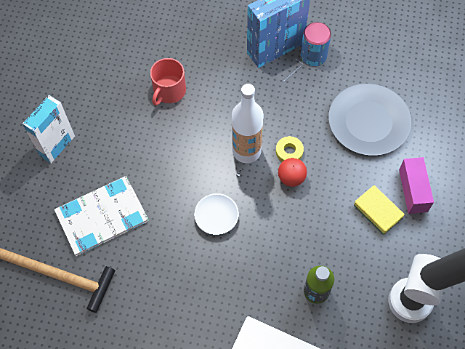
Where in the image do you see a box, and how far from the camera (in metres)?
(275, 28), 1.921 metres

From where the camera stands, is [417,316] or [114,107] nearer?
[417,316]

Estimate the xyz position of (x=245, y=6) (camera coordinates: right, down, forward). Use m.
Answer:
(0.039, -0.490, 2.136)

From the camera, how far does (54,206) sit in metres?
1.870

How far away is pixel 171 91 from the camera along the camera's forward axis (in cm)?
194.5

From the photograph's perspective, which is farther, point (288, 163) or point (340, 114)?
point (340, 114)

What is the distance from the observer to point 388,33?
209.0 centimetres

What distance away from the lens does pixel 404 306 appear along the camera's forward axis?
1716 millimetres

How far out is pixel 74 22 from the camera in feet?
6.940

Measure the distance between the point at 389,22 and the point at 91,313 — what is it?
3.786 ft

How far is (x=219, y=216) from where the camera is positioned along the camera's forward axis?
185.0 centimetres

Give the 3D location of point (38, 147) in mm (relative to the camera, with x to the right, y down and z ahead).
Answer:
(-494, -69, 1863)

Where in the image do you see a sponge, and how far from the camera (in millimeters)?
[378, 209], 1831 millimeters

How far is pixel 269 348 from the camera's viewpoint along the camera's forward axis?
1.699m

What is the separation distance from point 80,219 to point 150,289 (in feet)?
0.842

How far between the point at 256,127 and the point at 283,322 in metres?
0.467

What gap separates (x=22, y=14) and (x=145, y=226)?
768 mm

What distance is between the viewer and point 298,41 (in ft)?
6.718

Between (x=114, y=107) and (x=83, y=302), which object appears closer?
(x=83, y=302)
